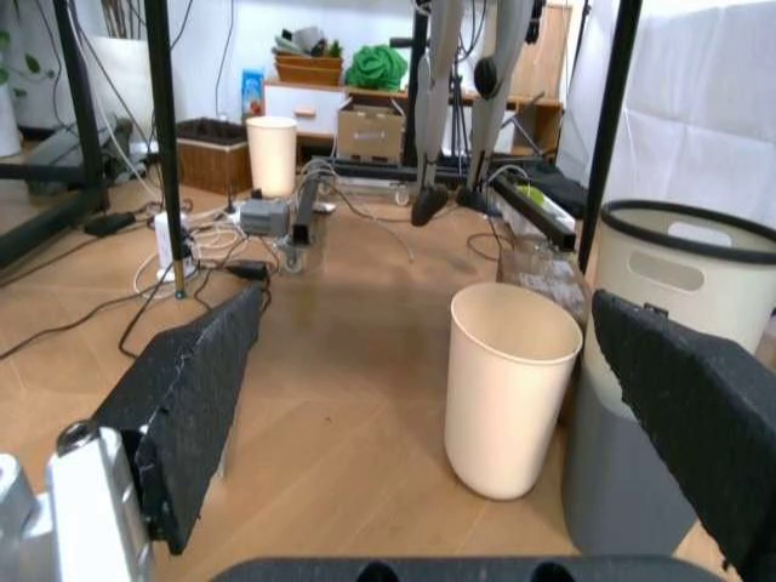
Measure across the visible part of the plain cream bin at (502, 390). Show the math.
Actual size ≈ 19.3 cm
Edges: (448, 388), (563, 394)
Size in the image = √((563 − 448)² + (394 − 388)²) = 115 px
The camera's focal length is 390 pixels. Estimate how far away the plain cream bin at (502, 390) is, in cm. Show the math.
Depth = focal length × actual size / size in the image = 390 × 19.3 / 115 = 65.5 cm
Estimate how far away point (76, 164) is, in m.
1.804
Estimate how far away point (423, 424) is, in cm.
87.3
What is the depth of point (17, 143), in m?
2.285
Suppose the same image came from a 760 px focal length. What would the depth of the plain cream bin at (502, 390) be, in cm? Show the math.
Depth = focal length × actual size / size in the image = 760 × 19.3 / 115 = 127.5 cm
